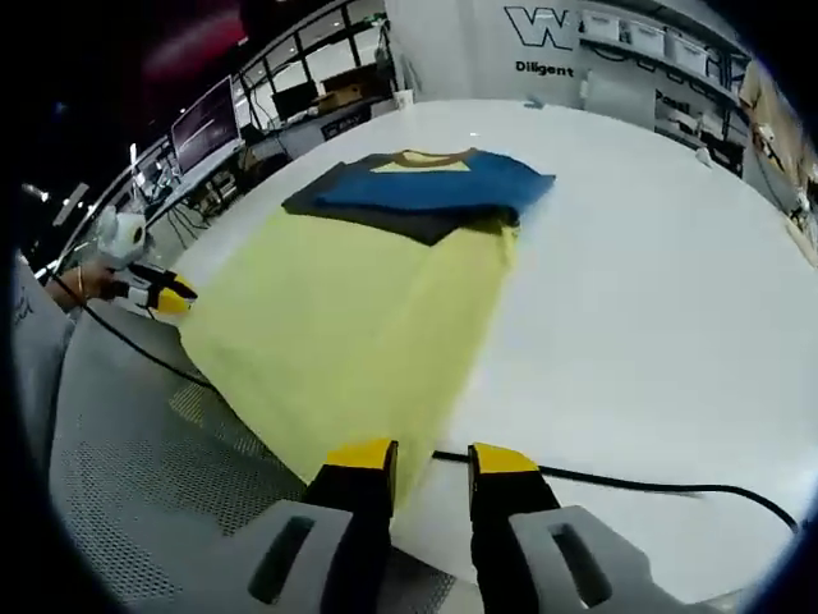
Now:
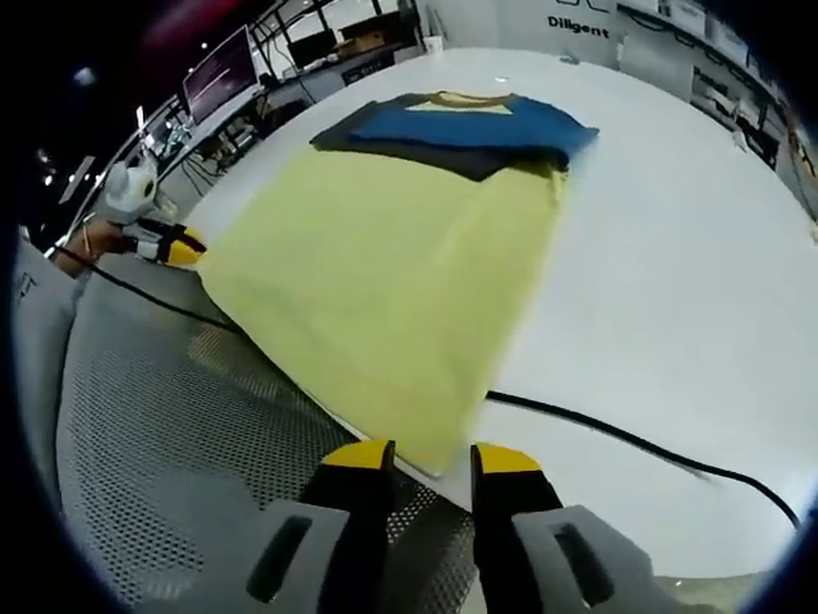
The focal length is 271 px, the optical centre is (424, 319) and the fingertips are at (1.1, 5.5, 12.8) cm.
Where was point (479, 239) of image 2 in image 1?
[429, 303]
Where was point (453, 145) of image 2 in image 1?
[409, 209]
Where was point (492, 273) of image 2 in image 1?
[440, 337]
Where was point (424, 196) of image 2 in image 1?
[380, 263]
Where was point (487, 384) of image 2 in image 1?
[433, 445]
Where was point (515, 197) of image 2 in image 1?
[466, 258]
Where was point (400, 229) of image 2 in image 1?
[356, 297]
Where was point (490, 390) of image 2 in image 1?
[436, 450]
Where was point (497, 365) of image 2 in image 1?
[444, 426]
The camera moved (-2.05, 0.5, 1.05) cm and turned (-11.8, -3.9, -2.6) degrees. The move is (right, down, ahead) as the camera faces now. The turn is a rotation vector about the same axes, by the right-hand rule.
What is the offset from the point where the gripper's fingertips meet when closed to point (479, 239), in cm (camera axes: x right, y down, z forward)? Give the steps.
In image 1: (429, 303)
Lens distortion: too large to triangulate
Depth ~ 18.1 cm
Right of the camera ~ 3.9 cm
Down from the camera ~ -5.6 cm
Offset = (right, down, depth) - fingertips = (3.9, -5.6, 18.1) - (1.1, 5.5, 12.8) = (2.8, -11.1, 5.3) cm
Is that point where the fingertips would close? no
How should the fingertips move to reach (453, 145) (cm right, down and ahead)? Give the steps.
In image 1: (409, 209)
Lens distortion: too large to triangulate
Depth ~ 23.6 cm
Right of the camera ~ 3.0 cm
Down from the camera ~ -18.0 cm
Offset = (right, down, depth) - fingertips = (3.0, -18.0, 23.6) - (1.1, 5.5, 12.8) = (1.9, -23.5, 10.8) cm
Is that point where the fingertips would close? no
